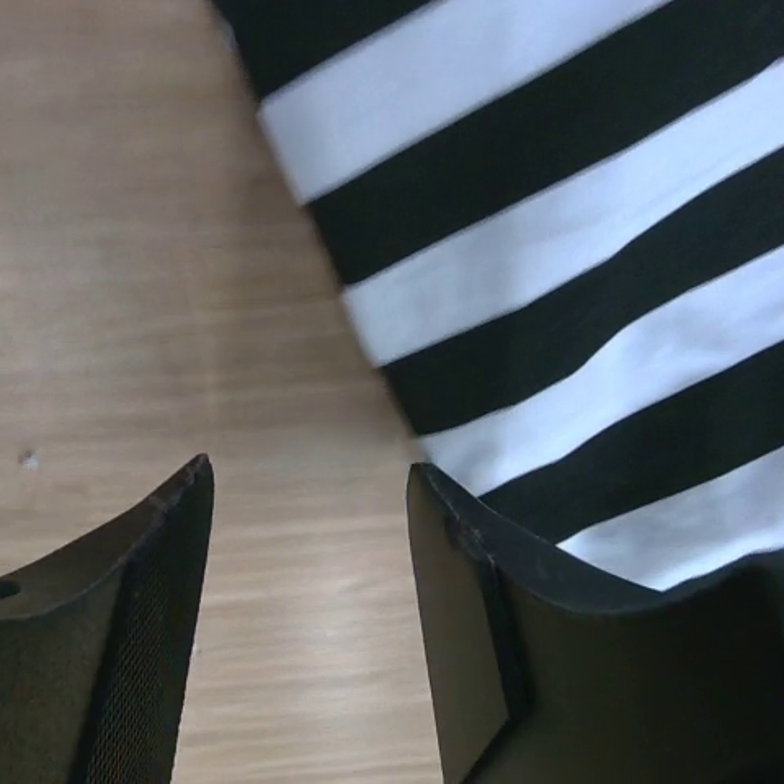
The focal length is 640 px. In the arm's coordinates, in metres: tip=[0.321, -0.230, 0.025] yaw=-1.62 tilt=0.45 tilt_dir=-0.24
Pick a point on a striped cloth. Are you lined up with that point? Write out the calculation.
Striped cloth: pixel (579, 203)
Spot straight below the gripper: (309, 444)
Offset right in the picture ≈ 0.056 m
Offset up in the picture ≈ 0.060 m
Picture right, in the arm's axes = (cos(yaw), sin(yaw)) = (cos(-1.62), sin(-1.62)) = (-0.049, -0.999)
Picture up, in the arm's axes = (-sin(yaw), cos(yaw)) = (0.999, -0.049)
Move = offset right · picture right + offset up · picture up = 0.056 · (-0.049, -0.999) + 0.060 · (0.999, -0.049) = (0.057, -0.059) m
Target = tip + move = (0.321, -0.230) + (0.057, -0.059) = (0.378, -0.289) m
Length of the move = √(0.057² + (-0.059)²) = 0.082 m
Lined up (within 0.02 m)? 0.082 ≥ 0.02, so no
